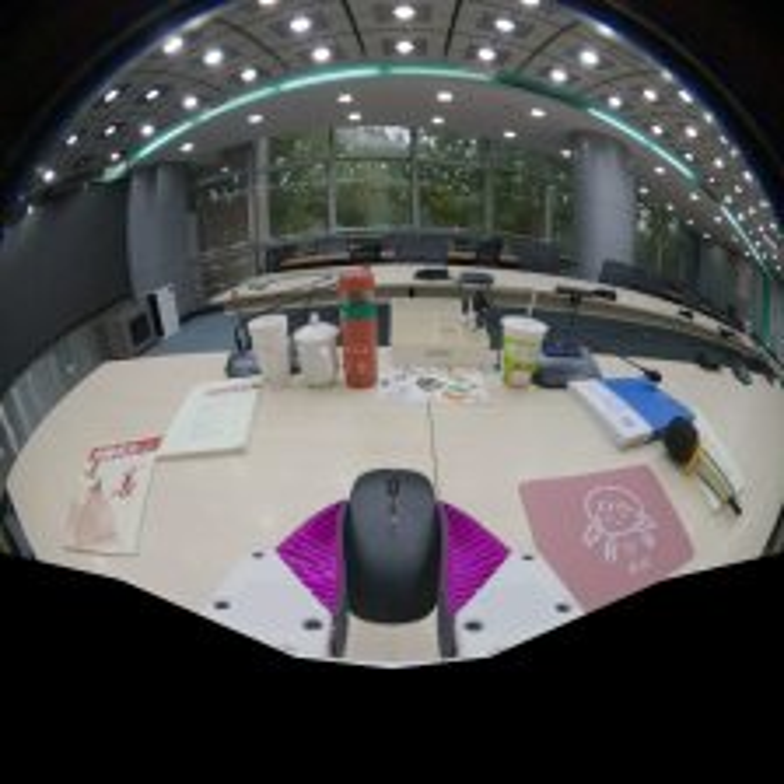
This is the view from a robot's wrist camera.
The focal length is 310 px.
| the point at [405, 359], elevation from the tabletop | 0.7 in |
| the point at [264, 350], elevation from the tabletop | 3.4 in |
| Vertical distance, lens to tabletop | 11.7 in |
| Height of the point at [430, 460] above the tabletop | 0.0 in |
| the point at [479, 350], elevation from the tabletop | 1.6 in |
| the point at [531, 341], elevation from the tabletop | 4.4 in |
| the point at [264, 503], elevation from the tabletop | 0.0 in |
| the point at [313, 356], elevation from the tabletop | 2.9 in |
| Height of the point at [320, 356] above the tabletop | 2.9 in |
